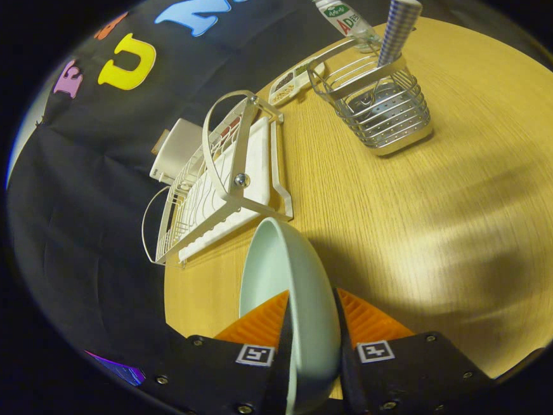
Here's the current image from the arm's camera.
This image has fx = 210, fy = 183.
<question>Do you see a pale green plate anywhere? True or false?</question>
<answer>true</answer>
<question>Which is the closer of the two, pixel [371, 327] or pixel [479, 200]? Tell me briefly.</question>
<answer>It looks like pixel [371, 327] is nearer.</answer>
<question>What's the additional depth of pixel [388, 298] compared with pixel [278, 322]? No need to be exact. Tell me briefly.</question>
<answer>Pixel [388, 298] sits 38 millimetres further back.</answer>
